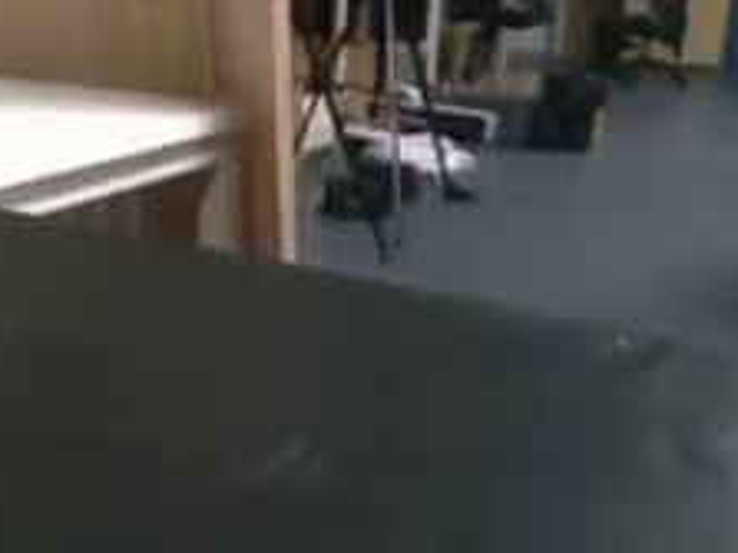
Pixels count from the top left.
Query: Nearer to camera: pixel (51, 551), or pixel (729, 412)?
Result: pixel (51, 551)
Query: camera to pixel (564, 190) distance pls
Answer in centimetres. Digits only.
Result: 446.0
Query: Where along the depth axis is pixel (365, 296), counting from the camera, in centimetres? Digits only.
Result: 68.3
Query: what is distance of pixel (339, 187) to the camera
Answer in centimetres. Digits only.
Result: 430.5
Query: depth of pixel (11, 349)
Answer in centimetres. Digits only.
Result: 59.4
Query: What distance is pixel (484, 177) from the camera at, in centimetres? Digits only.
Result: 463.2
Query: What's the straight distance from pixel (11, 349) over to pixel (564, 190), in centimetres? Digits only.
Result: 400.0
